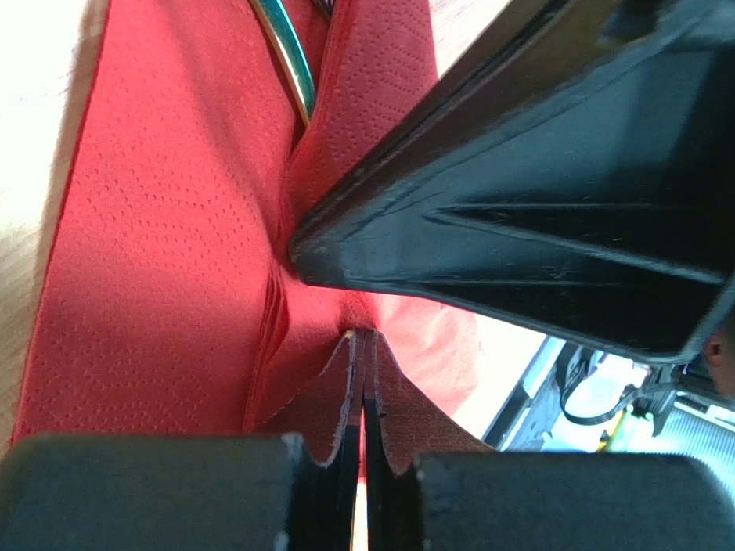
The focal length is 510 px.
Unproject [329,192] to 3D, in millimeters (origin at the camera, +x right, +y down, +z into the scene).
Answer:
(-8, -17, 106)

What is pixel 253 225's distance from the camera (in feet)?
0.345

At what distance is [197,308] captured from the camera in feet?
0.331

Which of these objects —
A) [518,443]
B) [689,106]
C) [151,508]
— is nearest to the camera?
[151,508]

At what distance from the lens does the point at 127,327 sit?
0.296ft

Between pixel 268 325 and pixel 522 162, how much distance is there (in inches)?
2.61

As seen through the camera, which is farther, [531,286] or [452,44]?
[452,44]

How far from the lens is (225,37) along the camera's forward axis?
0.087 m

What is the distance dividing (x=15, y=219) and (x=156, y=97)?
0.028m

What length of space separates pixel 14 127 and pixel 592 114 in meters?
0.081

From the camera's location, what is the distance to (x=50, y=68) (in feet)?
0.227

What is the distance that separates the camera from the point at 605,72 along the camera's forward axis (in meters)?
0.062

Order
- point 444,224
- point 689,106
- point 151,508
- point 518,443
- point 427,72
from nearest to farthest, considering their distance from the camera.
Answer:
point 151,508 < point 689,106 < point 444,224 < point 427,72 < point 518,443

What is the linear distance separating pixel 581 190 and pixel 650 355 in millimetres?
35

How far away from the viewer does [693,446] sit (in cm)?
377.0

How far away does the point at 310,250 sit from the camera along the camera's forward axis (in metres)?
0.105

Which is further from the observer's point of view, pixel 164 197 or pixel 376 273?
pixel 376 273

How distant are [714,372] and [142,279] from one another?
0.105 m

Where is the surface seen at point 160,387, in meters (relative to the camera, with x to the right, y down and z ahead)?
(-0.041, 0.022, 0.099)

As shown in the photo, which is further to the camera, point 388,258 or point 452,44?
point 452,44

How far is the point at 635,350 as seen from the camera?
0.097 metres

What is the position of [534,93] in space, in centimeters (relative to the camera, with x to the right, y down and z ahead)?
(2.3, -2.5, 7.0)

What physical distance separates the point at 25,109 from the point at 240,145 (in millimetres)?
36
